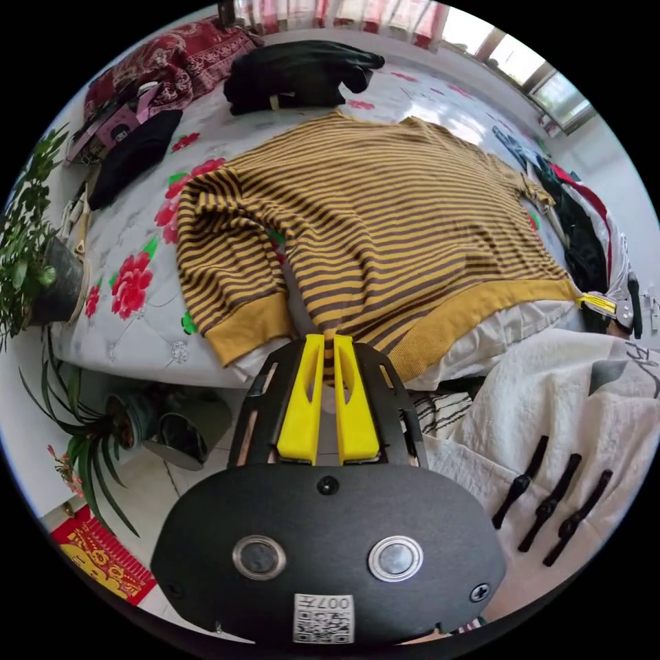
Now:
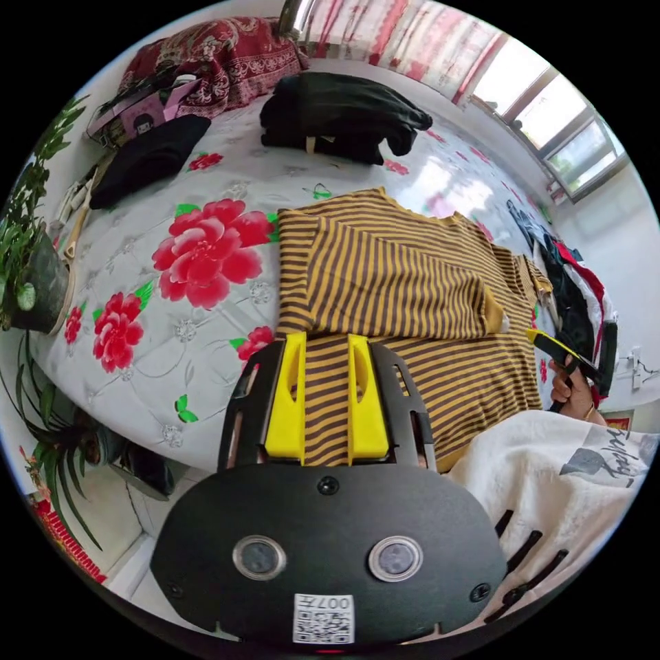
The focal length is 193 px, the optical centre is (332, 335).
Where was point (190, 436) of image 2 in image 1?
[194, 348]
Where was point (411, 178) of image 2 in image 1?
[379, 111]
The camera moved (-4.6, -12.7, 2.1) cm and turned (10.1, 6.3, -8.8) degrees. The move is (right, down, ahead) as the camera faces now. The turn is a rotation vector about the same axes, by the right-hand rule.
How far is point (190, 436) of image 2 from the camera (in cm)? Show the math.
In image 1: (194, 348)
Lens distortion: too large to triangulate
Estimated depth ≈ 22.2 cm
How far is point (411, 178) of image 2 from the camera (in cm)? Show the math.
In image 1: (379, 111)
Lens distortion: too large to triangulate
Estimated depth ≈ 47.3 cm
